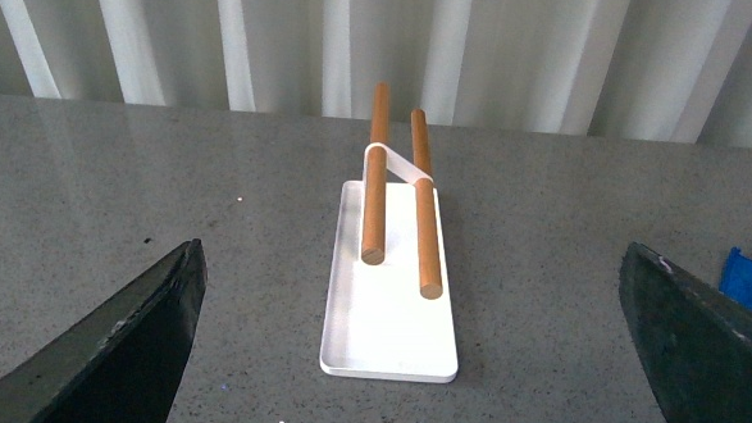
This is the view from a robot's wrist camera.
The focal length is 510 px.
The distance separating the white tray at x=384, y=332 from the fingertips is 13.3 inches.
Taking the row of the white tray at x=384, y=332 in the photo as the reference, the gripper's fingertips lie above it.
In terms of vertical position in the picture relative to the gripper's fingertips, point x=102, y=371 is further down.
